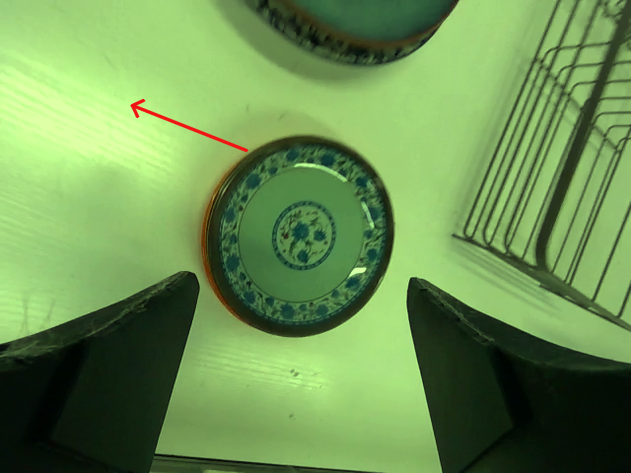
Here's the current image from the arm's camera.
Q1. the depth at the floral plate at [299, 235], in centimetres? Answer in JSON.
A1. {"result_cm": 29.8}

